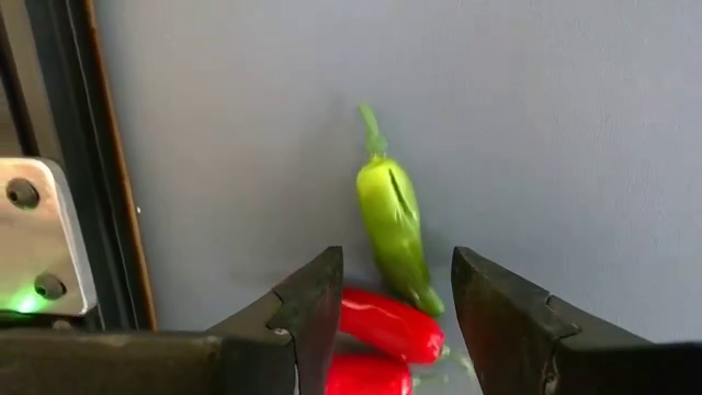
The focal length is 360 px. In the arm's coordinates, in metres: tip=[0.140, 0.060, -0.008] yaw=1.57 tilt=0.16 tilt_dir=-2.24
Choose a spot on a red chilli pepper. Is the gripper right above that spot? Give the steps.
Red chilli pepper: pixel (386, 324)
Going straight down, the gripper lands at: (387, 263)
Offset right in the image ≈ 0.000 m
Offset up in the image ≈ -0.015 m
Image right, in the arm's axes = (cos(yaw), sin(yaw)) = (cos(1.57), sin(1.57)) = (0.001, 1.000)
Image up, in the arm's axes = (-sin(yaw), cos(yaw)) = (-1.000, 0.001)
Move = offset right × image right + offset up × image up = 0.000 × (0.001, 1.000) + (-0.015) × (-1.000, 0.001) = (0.015, 0.000) m
Target = tip + move = (0.140, 0.060) + (0.015, 0.000) = (0.155, 0.060) m
Length of the move = √(0.015² + 0.000²) = 0.015 m
Lined up (within 0.02 m)? 0.015 < 0.02, so yes
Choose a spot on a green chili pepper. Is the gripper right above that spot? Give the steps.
Green chili pepper: pixel (384, 184)
Going straight down, the gripper lands at: (387, 263)
Offset right in the image ≈ -0.001 m
Offset up in the image ≈ 0.026 m
Image right, in the arm's axes = (cos(yaw), sin(yaw)) = (cos(1.57), sin(1.57)) = (0.001, 1.000)
Image up, in the arm's axes = (-sin(yaw), cos(yaw)) = (-1.000, 0.001)
Move = offset right × image right + offset up × image up = -0.001 × (0.001, 1.000) + 0.026 × (-1.000, 0.001) = (-0.026, -0.001) m
Target = tip + move = (0.140, 0.060) + (-0.026, -0.001) = (0.114, 0.059) m
Length of the move = √((-0.026)² + (-0.001)²) = 0.026 m
Lined up (within 0.02 m)? 0.026 ≥ 0.02, so no
